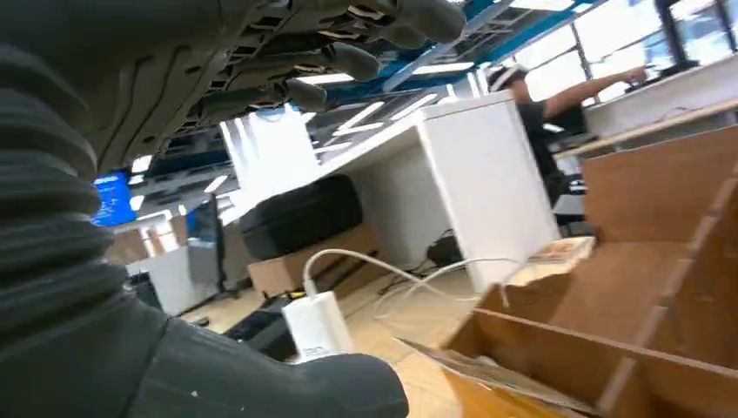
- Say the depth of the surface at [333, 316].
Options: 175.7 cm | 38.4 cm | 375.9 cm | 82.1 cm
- 38.4 cm
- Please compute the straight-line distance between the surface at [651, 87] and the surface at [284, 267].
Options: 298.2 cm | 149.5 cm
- 298.2 cm
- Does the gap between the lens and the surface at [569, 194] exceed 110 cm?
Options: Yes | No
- Yes
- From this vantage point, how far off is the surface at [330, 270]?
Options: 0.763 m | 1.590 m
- 0.763 m
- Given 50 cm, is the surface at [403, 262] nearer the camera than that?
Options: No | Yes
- No
